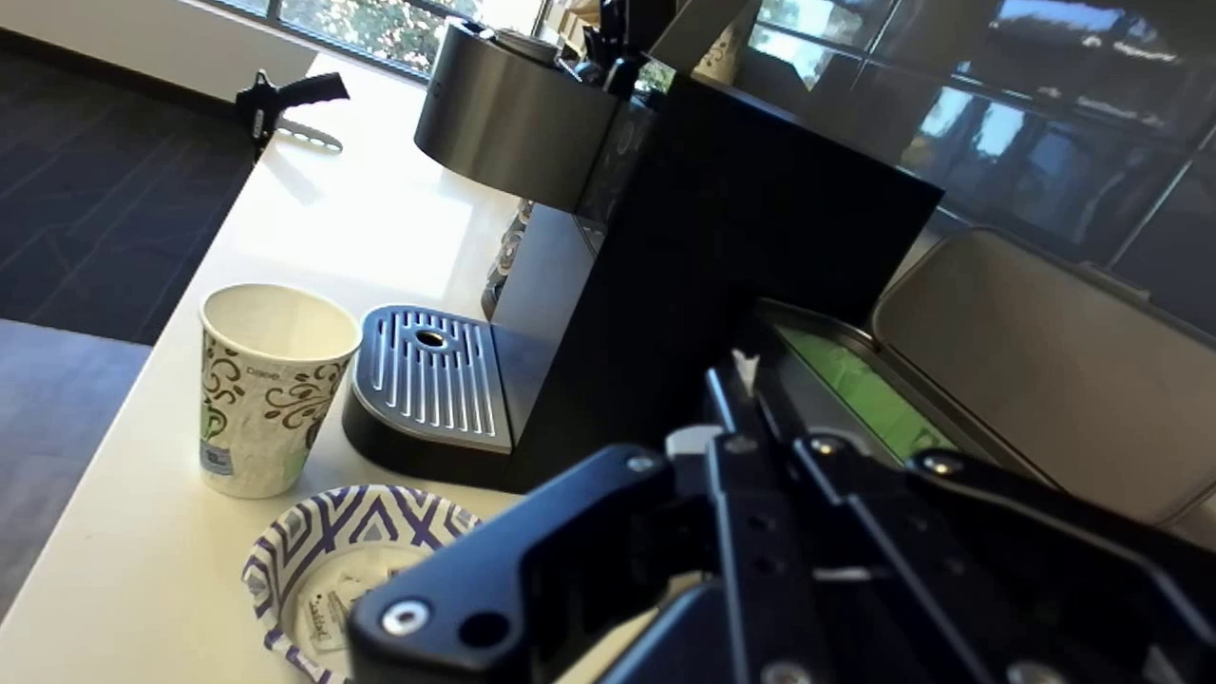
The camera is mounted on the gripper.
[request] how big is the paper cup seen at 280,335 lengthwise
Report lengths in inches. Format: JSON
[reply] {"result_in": 5.1}
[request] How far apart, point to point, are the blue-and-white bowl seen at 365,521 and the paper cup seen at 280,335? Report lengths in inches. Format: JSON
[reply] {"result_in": 5.2}
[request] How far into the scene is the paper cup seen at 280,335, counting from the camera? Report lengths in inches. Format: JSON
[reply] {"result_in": 17.8}
